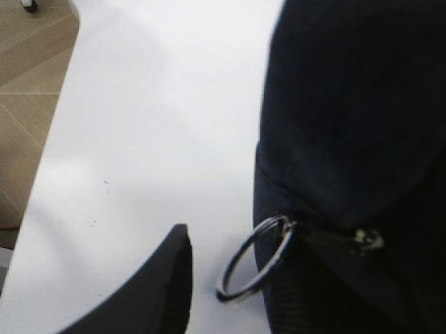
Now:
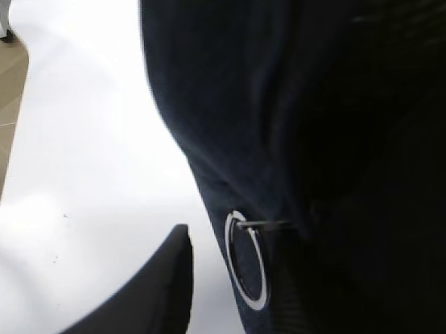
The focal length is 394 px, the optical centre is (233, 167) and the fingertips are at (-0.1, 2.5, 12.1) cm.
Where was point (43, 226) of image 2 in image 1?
[83, 189]
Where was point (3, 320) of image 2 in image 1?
[36, 277]
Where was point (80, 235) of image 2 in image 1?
[120, 203]
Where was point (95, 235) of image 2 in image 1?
[135, 205]
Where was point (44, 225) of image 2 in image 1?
[84, 189]
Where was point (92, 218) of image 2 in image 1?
[133, 188]
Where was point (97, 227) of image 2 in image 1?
[138, 197]
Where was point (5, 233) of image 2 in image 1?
[43, 192]
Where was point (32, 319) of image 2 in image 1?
[65, 277]
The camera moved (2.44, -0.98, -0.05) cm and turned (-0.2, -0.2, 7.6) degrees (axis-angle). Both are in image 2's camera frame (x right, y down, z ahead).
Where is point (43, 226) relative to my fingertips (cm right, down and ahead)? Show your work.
In image 1: (83, 189)
Lens distortion: small
Without the rotation = (83, 189) rotated by (0.2, 0.2, -7.6) degrees = (89, 207)
Shift in x = 89 - 43 = 46 px
Pixels from centre = 89 - 233 = -144 px
Depth = (focal length · move right - pixels from centre · move ahead) / shift = (394 · 2.44 - (-144) · (-0.05)) / 46 = (961.36 - 7.2) / 46 = 954.16 / 46 = 20.7 cm
Right of the camera = (x - centre x) · depth / focal length = (43 - 233) · 20.7 / 394 = -10.0 cm
Down from the camera = (y - centre y) · depth / focal length = (226 - 167) · 20.7 / 394 = 3.1 cm
Offset = (right, down, depth) - fingertips = (-10.0, 3.1, 20.7) - (-0.1, 2.5, 12.1) = (-9.9, 0.6, 8.6) cm
Is that point where the fingertips would close? no
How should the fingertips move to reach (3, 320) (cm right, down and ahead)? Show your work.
In image 1: (36, 277)
Lens distortion: small
Without the rotation = (36, 277) rotated by (0.2, 0.2, -7.6) degrees = (54, 300)
Shift in x = 54 - 3 = 51 px
Pixels from centre = 54 - 233 = -179 px
Depth = (focal length · move right - pixels from centre · move ahead) / shift = (394 · 2.44 - (-179) · (-0.05)) / 51 = (961.36 - 8.95) / 51 = 952.41 / 51 = 18.7 cm
Right of the camera = (x - centre x) · depth / focal length = (3 - 233) · 18.7 / 394 = -10.9 cm
Down from the camera = (y - centre y) · depth / focal length = (320 - 167) · 18.7 / 394 = 7.3 cm
Offset = (right, down, depth) - fingertips = (-10.9, 7.3, 18.7) - (-0.1, 2.5, 12.1) = (-10.8, 4.8, 6.6) cm
Is that point where the fingertips would close? no
